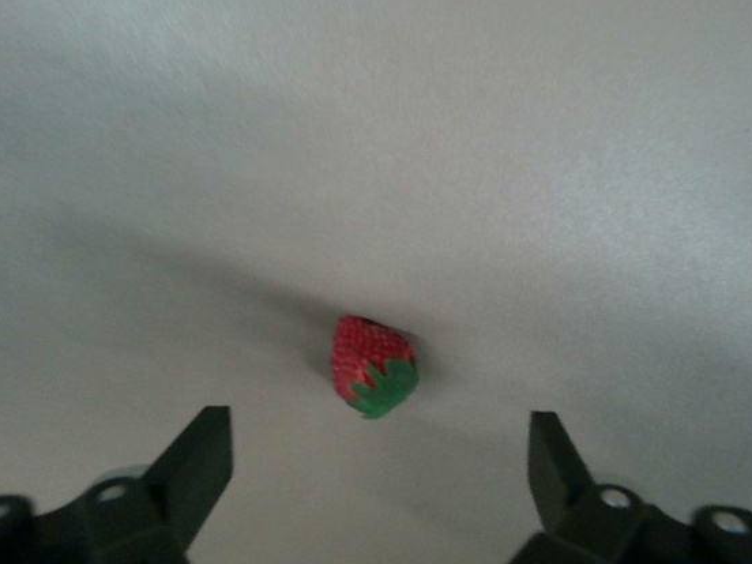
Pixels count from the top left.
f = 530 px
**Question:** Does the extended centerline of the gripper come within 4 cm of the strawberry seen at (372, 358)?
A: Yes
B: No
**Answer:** A

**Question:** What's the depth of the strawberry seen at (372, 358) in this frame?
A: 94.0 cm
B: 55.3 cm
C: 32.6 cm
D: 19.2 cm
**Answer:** D

